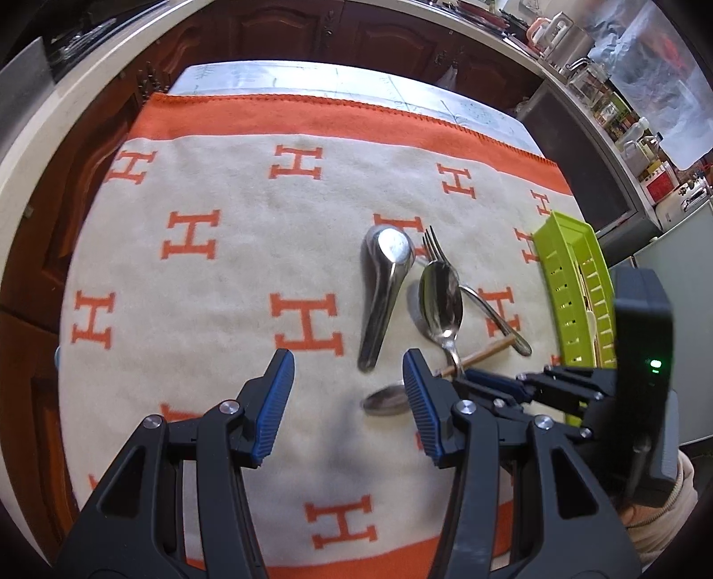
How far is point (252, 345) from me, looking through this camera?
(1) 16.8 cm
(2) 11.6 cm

(1) 16.8 cm

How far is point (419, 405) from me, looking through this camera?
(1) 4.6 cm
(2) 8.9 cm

(2) 8.9 cm

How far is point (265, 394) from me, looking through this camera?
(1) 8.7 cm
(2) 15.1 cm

(1) 8.7 cm

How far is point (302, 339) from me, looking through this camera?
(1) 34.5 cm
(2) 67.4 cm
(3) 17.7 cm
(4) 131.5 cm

(3) 17.7 cm

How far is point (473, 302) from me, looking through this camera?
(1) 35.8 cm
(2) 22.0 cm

(2) 22.0 cm

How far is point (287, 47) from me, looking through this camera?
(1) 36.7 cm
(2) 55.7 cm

(2) 55.7 cm

